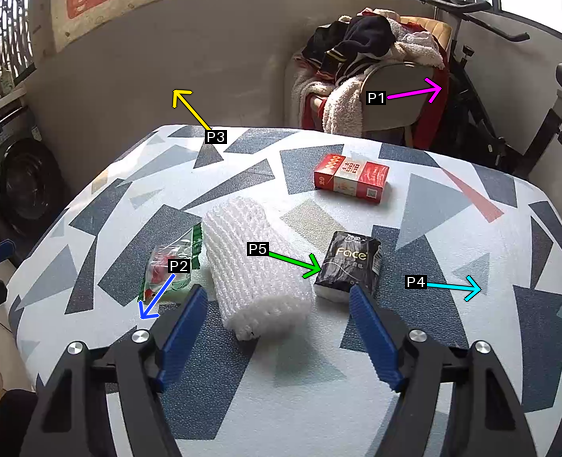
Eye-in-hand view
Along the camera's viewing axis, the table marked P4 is 0.177m out.
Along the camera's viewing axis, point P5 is 0.222m out.
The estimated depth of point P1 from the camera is 0.598m.
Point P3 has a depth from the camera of 0.927m.
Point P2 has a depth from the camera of 0.196m.
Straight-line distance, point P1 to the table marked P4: 0.762m.
